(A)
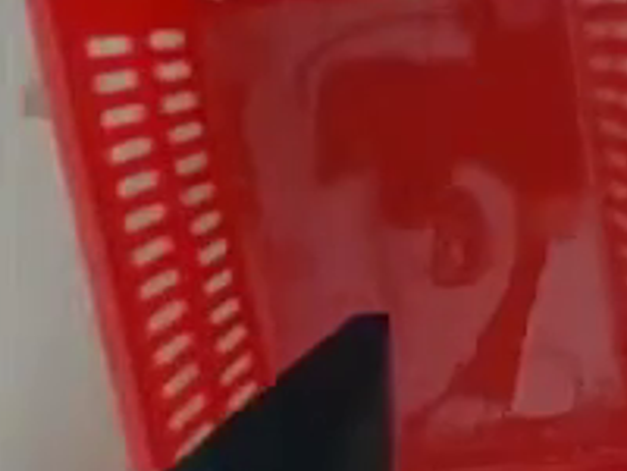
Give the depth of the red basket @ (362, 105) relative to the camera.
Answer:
approximately 21 cm
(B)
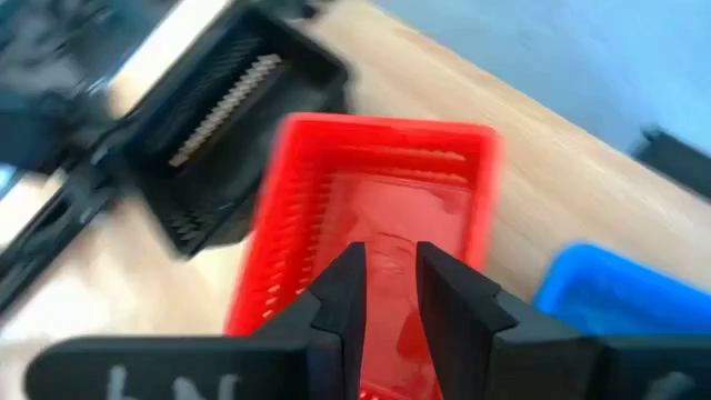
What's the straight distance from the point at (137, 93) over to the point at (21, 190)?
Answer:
approximately 26 cm
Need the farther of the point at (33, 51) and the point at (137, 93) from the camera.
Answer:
the point at (33, 51)
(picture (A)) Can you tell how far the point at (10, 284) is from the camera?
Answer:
approximately 24 cm
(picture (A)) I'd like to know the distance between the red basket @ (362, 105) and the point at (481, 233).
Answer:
approximately 4 cm
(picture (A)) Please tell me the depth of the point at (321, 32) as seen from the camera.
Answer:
approximately 21 cm
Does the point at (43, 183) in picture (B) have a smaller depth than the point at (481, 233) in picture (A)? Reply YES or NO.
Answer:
NO
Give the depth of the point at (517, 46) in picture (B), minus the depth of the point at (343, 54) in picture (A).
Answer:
92 cm
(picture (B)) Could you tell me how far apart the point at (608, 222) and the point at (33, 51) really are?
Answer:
approximately 262 cm
